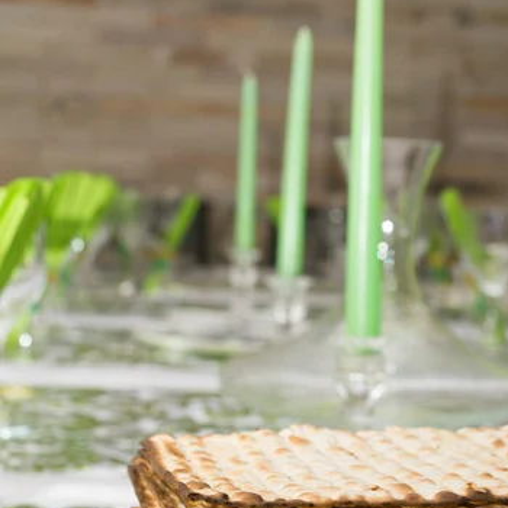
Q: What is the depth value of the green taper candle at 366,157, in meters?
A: About 1.32 m.
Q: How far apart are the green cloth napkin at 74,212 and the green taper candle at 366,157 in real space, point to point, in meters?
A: About 0.93 m.
